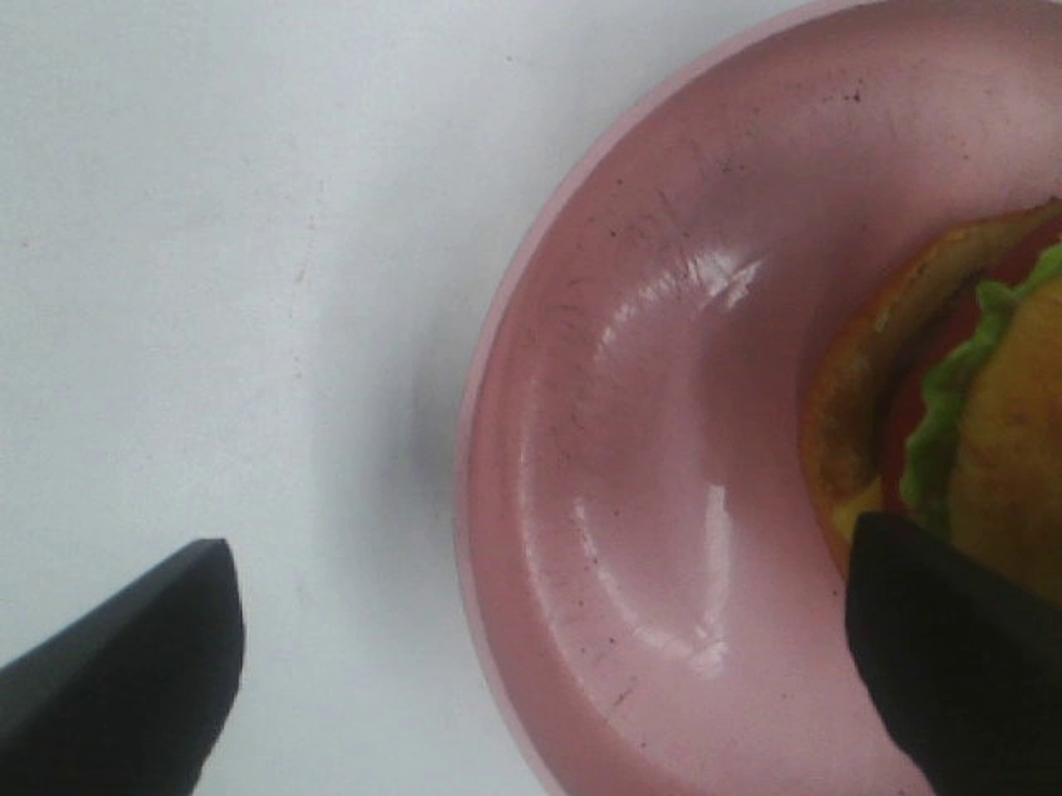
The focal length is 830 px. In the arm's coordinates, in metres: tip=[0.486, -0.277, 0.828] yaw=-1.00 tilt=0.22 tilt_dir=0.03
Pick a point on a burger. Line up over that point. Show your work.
Burger: at (979, 417)
Where the gripper would land: (490, 455)
Gap right in the picture ~ 0.070 m
Gap up in the picture ~ 0.023 m
Picture right, in the arm's axes = (cos(yaw), sin(yaw)) = (cos(-1.00), sin(-1.00)) = (0.540, -0.841)
Picture up, in the arm's axes = (-sin(yaw), cos(yaw)) = (0.841, 0.540)
Move = gap right * picture right + gap up * picture up = 0.070 * (0.540, -0.841) + 0.023 * (0.841, 0.540) = (0.057, -0.046) m
New position = tip + move = (0.486, -0.277) + (0.057, -0.046) = (0.543, -0.323) m
Distance to move = sqrt(0.057**2 + (-0.046)**2) = 0.073 m
Lined up to begin with (within 0.02 m)? 0.073 >= 0.02, so no
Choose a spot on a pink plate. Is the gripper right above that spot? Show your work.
Pink plate: at (631, 466)
Where the gripper would land: (490, 455)
Gap right in the picture ~ 0.033 m
Gap up in the picture ~ -0.004 m
Picture right, in the arm's axes = (cos(yaw), sin(yaw)) = (cos(-1.00), sin(-1.00)) = (0.540, -0.841)
Picture up, in the arm's axes = (-sin(yaw), cos(yaw)) = (0.841, 0.540)
Move = gap right * picture right + gap up * picture up = 0.033 * (0.540, -0.841) + (-0.004) * (0.841, 0.540) = (0.014, -0.030) m
New position = tip + move = (0.486, -0.277) + (0.014, -0.030) = (0.500, -0.307) m
Distance to move = sqrt(0.014**2 + (-0.030)**2) = 0.033 m
Lined up (within 0.02 m)? 0.033 >= 0.02, so no
